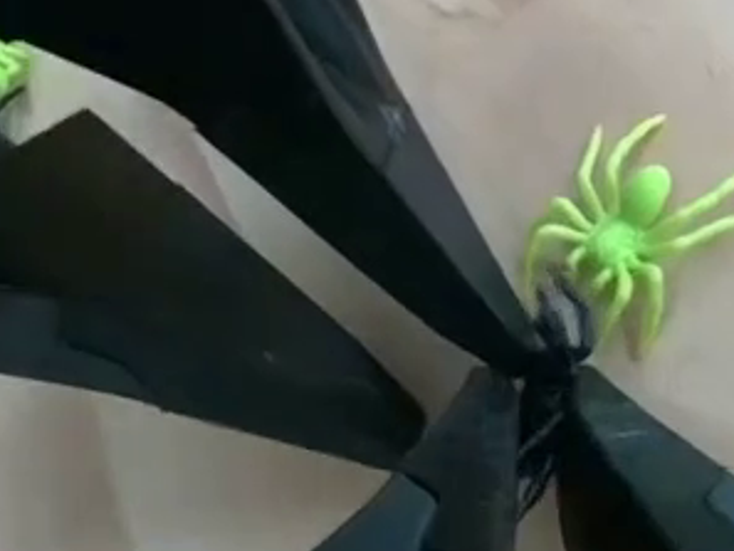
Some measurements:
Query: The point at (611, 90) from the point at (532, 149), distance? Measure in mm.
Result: 15 mm
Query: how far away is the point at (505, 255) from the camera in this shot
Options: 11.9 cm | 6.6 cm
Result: 11.9 cm
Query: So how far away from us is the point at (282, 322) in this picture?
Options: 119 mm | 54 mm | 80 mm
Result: 119 mm
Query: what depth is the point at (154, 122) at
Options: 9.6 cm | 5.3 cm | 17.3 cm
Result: 17.3 cm
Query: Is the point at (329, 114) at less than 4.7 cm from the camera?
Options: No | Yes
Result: No
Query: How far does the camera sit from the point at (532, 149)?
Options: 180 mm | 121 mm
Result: 121 mm
